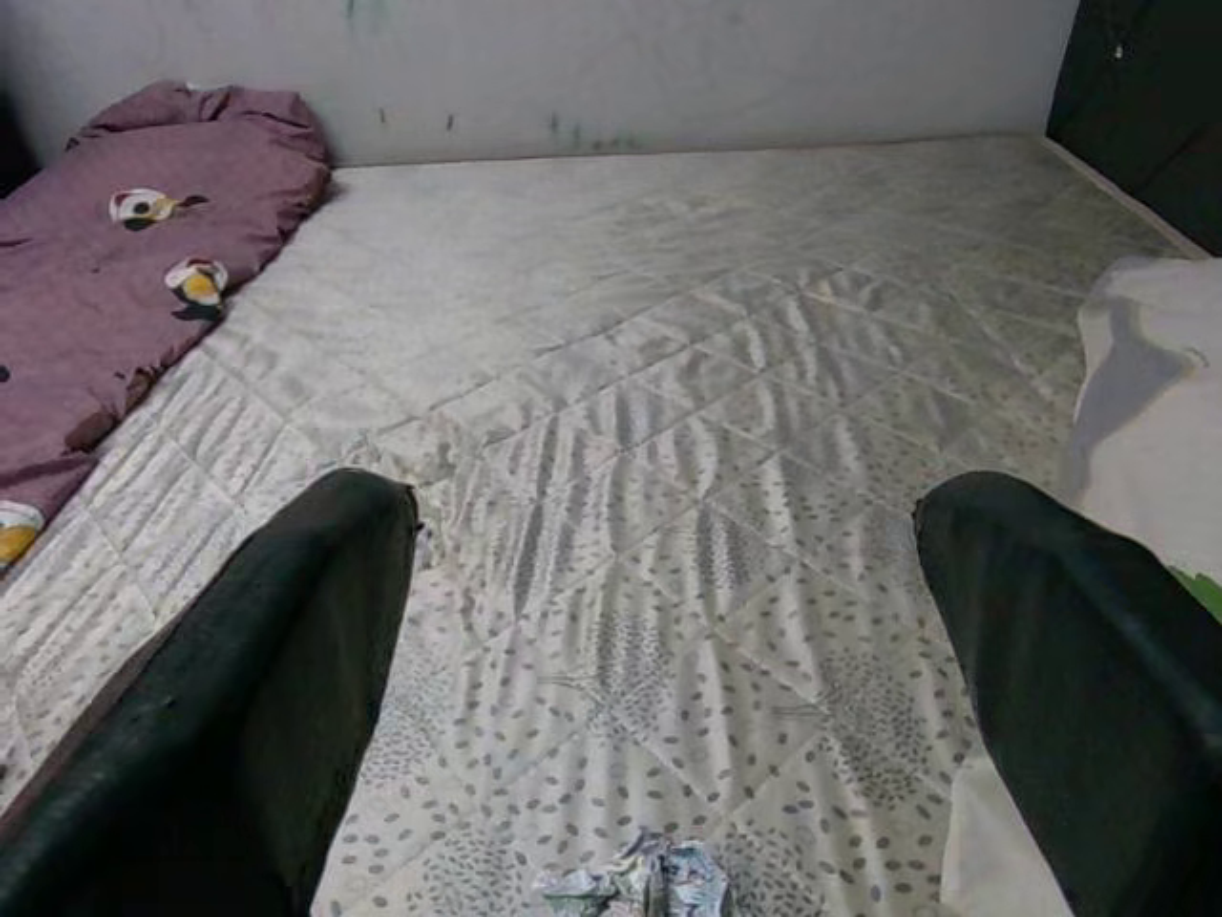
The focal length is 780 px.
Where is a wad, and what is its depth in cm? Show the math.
Position in the image: (638, 883)
Endpoints: (541, 874), (726, 874)
Size in pixels = 726 − 541 = 185 px
True size ≈ 9.8 cm
Depth = focal length × true size / size in pixels = 780 × 9.8 / 185 = 41.3 cm
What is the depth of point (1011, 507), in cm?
8.7
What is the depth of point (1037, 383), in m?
0.762
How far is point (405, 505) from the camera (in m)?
0.097
